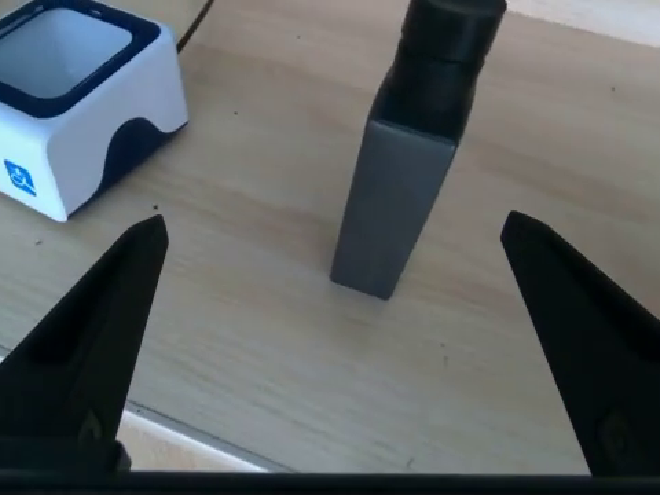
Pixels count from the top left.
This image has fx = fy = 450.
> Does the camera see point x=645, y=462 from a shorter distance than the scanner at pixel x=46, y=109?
yes
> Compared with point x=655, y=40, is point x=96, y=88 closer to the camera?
yes
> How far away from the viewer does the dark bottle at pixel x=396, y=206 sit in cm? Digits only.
17.1
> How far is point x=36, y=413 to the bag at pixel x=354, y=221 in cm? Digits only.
not found
